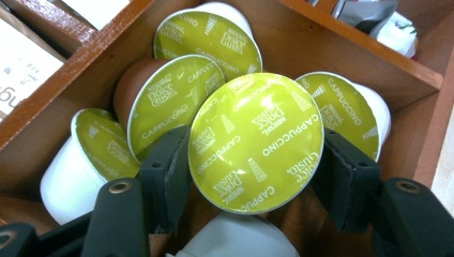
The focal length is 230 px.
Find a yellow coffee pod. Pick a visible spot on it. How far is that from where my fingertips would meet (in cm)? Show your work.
Where the fingertips would meet: pixel (246, 144), depth ≈ 11.4 cm
Yellow coffee pod: pixel (256, 138), depth ≈ 7.4 cm
Ahead = object depth - fingertip depth = 7.4 - 11.4 = -4.0 cm
Right of the fingertips ≈ 0.0 cm
Down from the fingertips ≈ -0.4 cm
Distance = sqrt(ahead^2 + right^2 + down^2) = sqrt((-4.0)^2 + 0.0^2 + (-0.4)^2) = 4.0 cm
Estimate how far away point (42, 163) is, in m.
0.085
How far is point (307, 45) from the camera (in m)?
0.112
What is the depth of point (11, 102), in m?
0.092
